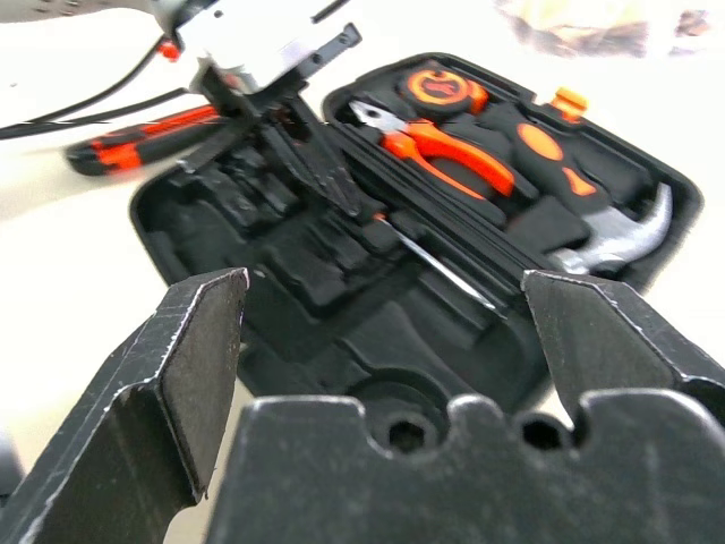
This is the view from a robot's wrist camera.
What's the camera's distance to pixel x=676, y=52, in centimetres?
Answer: about 37.8 cm
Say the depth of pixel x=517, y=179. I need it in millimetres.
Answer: about 280 mm
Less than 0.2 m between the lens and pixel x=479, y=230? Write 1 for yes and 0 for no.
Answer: 0
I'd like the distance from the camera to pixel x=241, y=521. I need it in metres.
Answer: about 0.039 m
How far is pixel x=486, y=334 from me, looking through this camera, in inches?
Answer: about 8.9 in
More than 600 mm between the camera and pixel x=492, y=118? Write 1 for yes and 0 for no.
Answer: 0
